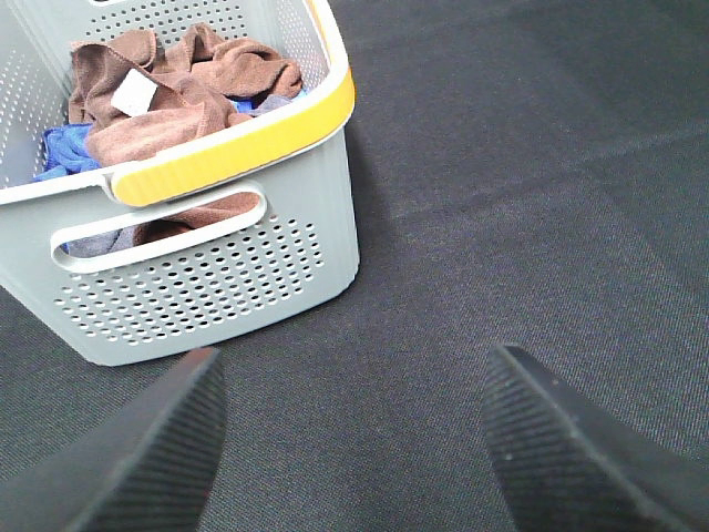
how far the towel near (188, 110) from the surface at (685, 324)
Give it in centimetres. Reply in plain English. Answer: Approximately 41 centimeters.
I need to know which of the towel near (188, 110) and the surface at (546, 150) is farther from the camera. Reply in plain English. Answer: That would be the surface at (546, 150).
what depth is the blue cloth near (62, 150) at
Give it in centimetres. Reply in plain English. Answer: Somewhere near 48 centimeters.
